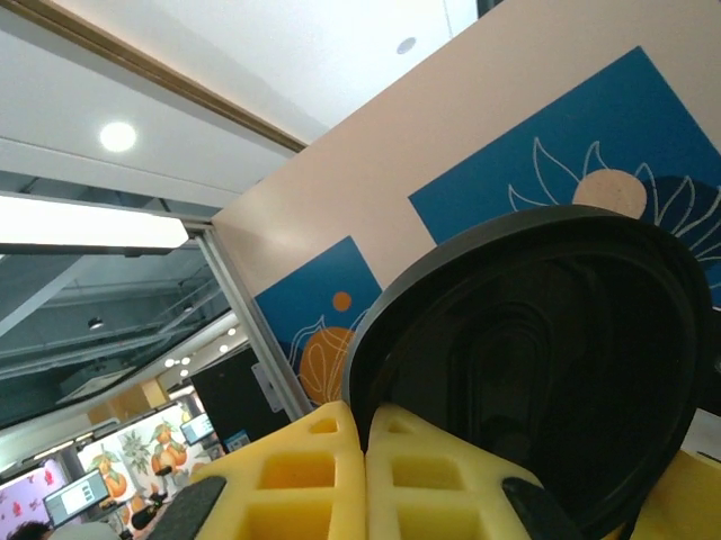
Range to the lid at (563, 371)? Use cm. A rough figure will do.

12

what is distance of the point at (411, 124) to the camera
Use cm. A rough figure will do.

76

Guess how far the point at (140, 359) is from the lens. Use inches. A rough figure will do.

196

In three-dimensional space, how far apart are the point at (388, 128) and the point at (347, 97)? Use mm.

2496

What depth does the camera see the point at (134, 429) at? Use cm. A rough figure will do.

381

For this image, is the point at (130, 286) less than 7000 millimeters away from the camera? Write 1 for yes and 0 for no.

1

